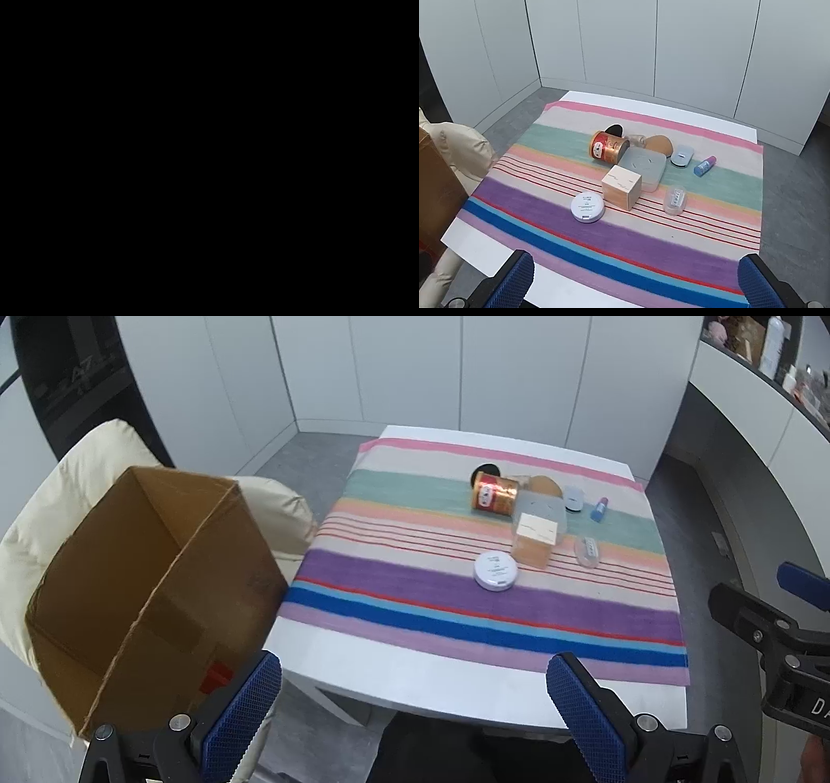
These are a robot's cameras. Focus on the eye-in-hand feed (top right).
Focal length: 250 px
Can you tell whether the white round compact at [588, 207] is broader than 1.2 inches?
A: Yes
B: No
A
Can you tell whether the red-gold can at [608, 147] is broader than 4 inches?
A: No
B: Yes
A
I'm trying to tell which is farther from the camera, the blue tube at [705, 166] or the striped cloth at [617, 243].
A: the blue tube
B: the striped cloth
A
Give me the range from the camera to the white round compact at [588, 207].
A: 24.9 inches
B: 15.6 inches
C: 39.8 inches
D: 63.7 inches
B
